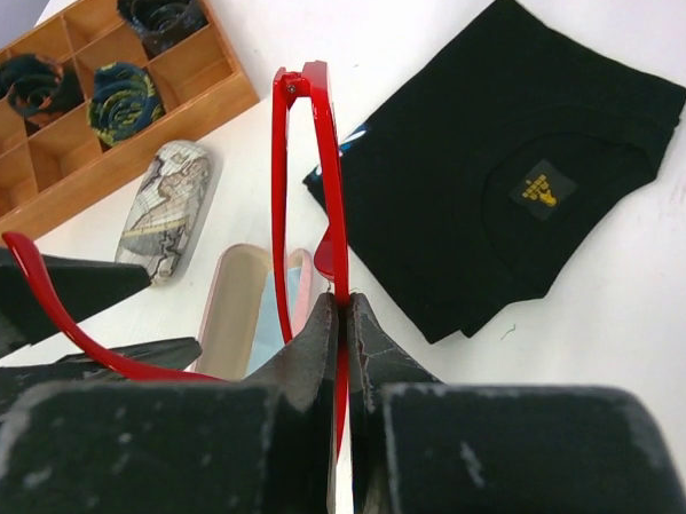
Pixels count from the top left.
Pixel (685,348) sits 31.8 cm from the camera.
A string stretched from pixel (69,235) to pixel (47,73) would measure 18.5 cm.
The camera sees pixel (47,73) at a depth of 50.6 cm.
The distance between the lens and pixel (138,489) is 3.0 cm.
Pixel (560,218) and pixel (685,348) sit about 12.8 cm from each other.
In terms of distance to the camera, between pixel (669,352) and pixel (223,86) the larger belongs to pixel (223,86).
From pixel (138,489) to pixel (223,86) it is 48.0 cm.
